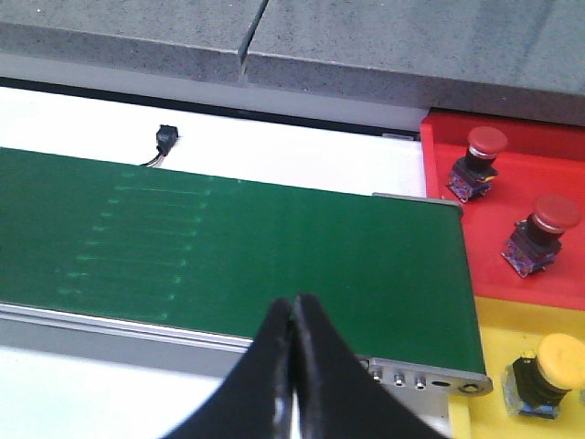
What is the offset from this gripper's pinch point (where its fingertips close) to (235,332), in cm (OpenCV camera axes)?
(-4.0, 5.2, 18.8)

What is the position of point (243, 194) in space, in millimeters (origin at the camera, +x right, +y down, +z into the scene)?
(-40, -12, 386)

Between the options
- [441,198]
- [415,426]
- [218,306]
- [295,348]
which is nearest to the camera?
[415,426]

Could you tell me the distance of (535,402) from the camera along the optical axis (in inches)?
12.65

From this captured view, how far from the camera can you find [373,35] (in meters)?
0.538

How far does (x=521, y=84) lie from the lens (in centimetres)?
48.0

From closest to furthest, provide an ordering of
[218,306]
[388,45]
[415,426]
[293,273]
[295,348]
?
[415,426]
[295,348]
[218,306]
[293,273]
[388,45]

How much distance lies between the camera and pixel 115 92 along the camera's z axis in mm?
580

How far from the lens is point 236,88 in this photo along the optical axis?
54.3 cm

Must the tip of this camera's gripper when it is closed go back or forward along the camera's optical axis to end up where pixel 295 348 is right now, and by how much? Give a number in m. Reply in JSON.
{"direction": "back", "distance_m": 0.028}

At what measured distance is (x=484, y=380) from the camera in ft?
0.956

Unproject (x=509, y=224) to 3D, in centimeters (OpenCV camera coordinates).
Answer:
(23.0, 1.7, 47.5)

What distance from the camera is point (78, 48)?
0.524 meters

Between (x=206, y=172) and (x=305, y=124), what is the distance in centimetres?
15.5

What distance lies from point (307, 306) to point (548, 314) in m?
0.350

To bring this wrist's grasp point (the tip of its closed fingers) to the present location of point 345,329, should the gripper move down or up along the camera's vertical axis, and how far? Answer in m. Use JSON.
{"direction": "down", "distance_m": 0.051}

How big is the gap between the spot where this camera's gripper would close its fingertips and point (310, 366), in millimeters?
36

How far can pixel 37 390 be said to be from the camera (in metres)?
0.341

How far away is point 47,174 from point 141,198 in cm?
8.7

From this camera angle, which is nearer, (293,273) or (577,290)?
(293,273)

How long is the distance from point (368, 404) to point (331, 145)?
0.491 metres

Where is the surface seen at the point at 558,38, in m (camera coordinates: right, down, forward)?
(0.329, -0.208, 0.557)

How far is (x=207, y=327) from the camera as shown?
30.6 centimetres

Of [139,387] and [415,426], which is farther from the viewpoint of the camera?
[139,387]

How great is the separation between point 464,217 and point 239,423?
45.7 cm

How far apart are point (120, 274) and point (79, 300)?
31 mm
